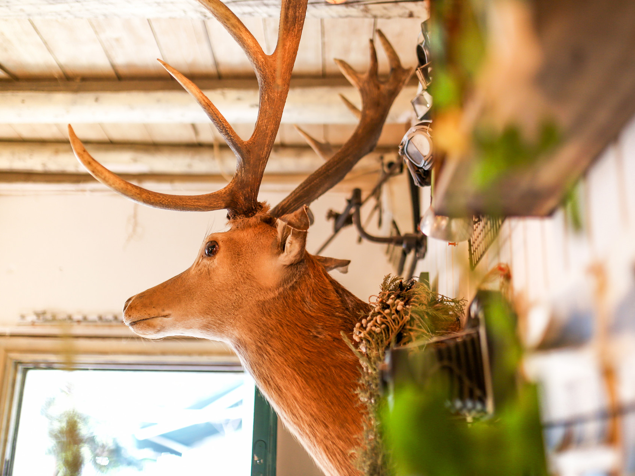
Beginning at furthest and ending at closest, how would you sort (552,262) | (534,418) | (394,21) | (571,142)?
1. (394,21)
2. (552,262)
3. (571,142)
4. (534,418)

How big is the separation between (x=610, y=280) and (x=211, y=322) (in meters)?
0.99

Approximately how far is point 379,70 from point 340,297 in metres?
1.46

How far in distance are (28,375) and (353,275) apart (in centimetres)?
209

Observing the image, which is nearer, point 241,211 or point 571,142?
point 571,142

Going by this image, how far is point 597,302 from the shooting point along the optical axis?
48cm

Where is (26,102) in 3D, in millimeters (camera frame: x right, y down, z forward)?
(-1396, -652, 2465)

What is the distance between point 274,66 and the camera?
1.40m

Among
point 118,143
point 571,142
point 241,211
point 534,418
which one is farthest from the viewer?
point 118,143

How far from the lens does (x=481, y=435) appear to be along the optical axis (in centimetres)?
29

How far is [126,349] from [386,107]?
2.19 metres

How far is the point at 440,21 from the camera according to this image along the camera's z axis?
360 millimetres

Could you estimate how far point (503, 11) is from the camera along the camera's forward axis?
28cm

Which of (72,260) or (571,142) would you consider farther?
(72,260)

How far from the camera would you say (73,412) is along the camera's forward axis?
0.86 meters

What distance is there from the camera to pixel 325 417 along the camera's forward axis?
3.53 feet

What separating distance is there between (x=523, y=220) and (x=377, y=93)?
111cm

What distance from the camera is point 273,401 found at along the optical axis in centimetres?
119

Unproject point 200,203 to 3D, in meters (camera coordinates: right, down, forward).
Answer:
(-0.30, -0.09, 1.32)

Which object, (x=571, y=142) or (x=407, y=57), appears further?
(x=407, y=57)

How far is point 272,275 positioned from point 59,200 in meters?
2.64

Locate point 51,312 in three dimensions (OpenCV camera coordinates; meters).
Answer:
(-1.63, 0.46, 3.13)

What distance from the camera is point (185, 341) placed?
301 cm
